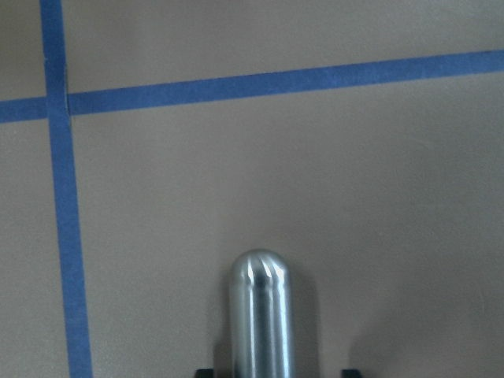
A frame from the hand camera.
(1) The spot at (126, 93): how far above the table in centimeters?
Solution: 0.0cm
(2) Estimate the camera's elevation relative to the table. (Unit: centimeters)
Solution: 16.0cm
